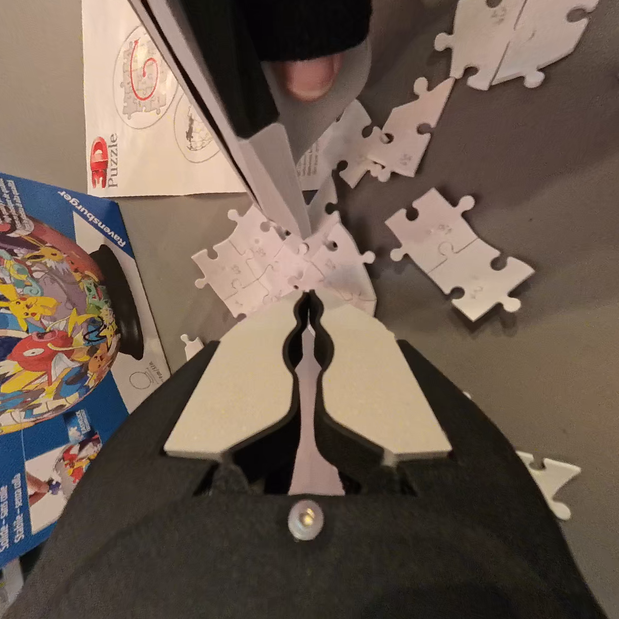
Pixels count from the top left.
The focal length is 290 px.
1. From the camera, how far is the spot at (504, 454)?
2.4 in
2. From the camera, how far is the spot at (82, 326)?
6.9 in
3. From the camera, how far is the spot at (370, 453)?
2.5 in
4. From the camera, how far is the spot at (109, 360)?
7.2 in
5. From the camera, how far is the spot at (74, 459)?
6.0 in
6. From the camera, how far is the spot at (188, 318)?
8.0 in
